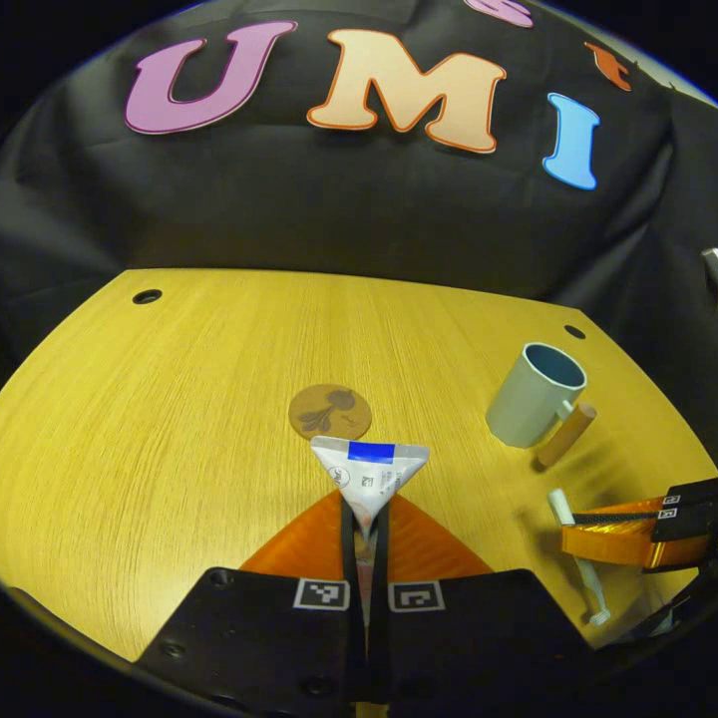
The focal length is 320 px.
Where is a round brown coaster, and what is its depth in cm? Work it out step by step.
Pixel: (329, 411)
Edge pixels: (289, 412), (371, 411)
Size in pixels = sqrt((371 - 289)^2 + (412 - 411)^2) = 82 px
Real size ≈ 8.0 cm
Depth = focal length * real size / size in pixels = 320 * 8.0 / 82 = 31.2 cm
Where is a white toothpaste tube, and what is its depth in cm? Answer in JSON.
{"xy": [371, 467], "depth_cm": 12.6}
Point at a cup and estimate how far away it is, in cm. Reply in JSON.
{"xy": [536, 394], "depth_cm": 25.3}
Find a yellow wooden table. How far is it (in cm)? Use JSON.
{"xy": [131, 430], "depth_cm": 23.0}
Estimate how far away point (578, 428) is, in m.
0.22
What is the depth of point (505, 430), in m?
0.29
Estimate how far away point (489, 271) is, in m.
0.62
